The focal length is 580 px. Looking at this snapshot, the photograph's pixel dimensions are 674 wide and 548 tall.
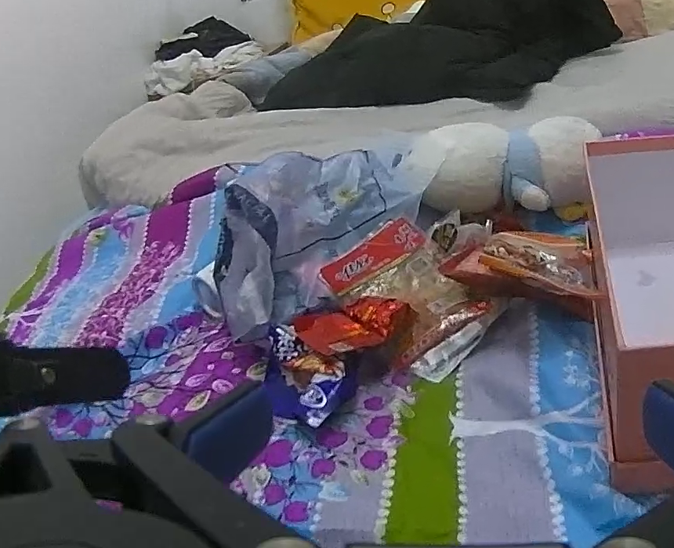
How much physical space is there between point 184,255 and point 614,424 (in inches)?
24.15

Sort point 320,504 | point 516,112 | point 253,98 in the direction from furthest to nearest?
point 253,98
point 516,112
point 320,504

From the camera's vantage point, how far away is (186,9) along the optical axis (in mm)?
2201

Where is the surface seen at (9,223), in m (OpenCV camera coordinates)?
(-0.860, -0.115, 1.335)

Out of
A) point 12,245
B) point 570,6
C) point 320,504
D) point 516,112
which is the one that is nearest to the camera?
point 320,504

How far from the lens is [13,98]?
133.8 centimetres

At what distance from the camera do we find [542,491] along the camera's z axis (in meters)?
0.33

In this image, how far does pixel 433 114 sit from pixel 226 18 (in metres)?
1.65

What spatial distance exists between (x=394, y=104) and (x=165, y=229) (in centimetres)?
41.9

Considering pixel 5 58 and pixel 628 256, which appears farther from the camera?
pixel 5 58

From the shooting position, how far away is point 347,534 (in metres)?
0.34

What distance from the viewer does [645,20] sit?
1.08 m

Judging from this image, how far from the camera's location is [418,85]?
2.995ft

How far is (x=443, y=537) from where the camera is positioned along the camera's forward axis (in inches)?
12.61

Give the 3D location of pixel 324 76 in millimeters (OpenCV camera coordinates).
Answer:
(-30, -346, 991)

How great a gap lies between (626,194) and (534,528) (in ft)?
1.12

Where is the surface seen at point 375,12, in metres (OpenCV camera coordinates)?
(0.103, -0.863, 1.801)

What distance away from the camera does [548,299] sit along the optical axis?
47.8cm

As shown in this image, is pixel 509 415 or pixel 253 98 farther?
pixel 253 98

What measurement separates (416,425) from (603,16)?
0.88 meters

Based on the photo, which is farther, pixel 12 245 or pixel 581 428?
pixel 12 245

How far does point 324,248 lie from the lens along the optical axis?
63.8 centimetres

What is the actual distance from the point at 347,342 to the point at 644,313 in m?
0.25
